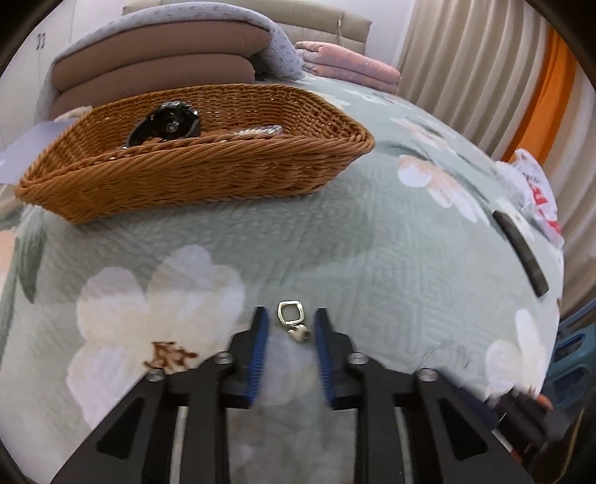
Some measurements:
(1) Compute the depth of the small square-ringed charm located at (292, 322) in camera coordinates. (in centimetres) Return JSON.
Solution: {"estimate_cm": 12.1}
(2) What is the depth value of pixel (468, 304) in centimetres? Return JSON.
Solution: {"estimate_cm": 14.9}
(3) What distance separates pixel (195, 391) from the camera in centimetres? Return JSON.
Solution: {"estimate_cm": 6.0}
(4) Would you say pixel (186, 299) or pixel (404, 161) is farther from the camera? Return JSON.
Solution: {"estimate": "pixel (404, 161)"}
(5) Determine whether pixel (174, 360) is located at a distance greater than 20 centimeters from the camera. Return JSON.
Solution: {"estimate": false}
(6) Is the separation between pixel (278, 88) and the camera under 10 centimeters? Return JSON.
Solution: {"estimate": false}
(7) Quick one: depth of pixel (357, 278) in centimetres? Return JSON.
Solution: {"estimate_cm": 14.8}
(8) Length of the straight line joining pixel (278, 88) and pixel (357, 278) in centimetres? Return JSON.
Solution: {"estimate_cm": 24.8}
